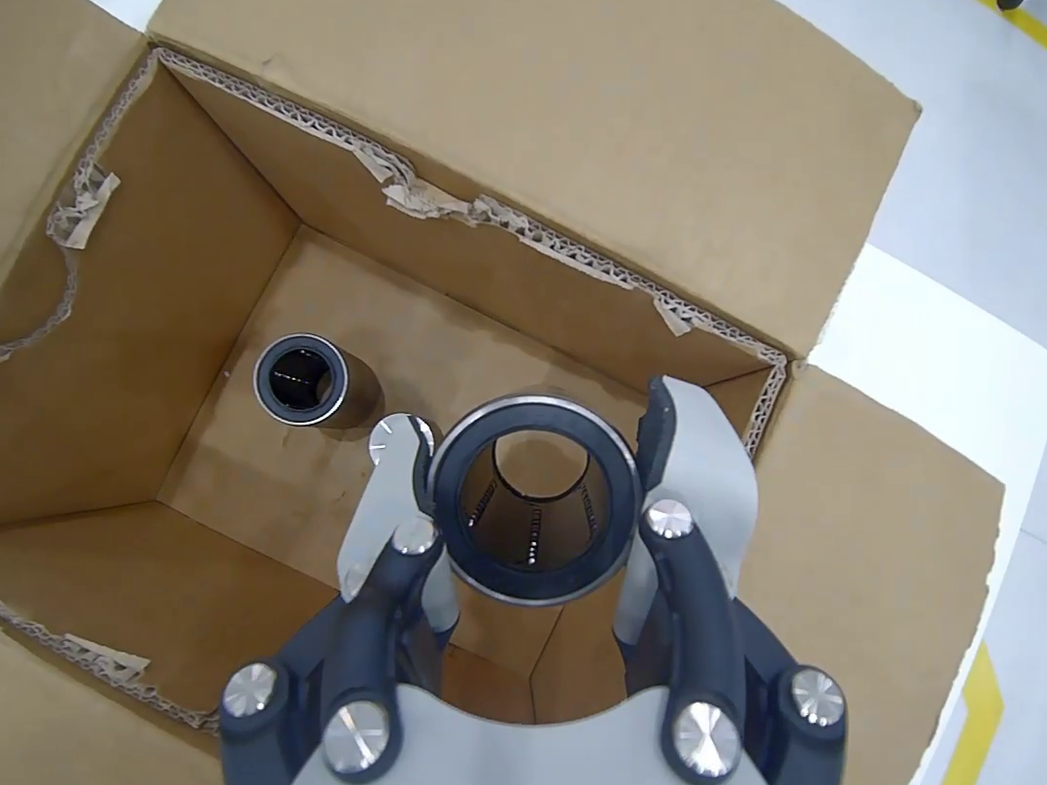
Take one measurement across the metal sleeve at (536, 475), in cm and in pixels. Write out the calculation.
True span ≈ 4.9 cm
Edge pixels: (536, 395), (536, 605)
Span in the image = 605 - 395 = 210 px
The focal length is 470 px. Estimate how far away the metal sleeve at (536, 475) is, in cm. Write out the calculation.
Depth = focal length × true span / span in the image = 470 × 4.9 / 210 = 11.0 cm
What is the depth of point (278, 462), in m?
0.312
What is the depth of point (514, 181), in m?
0.178
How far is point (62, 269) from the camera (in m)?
0.180
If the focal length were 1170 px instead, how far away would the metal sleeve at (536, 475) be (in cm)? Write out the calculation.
Depth = focal length × true span / span in the image = 1170 × 4.9 / 210 = 27.3 cm
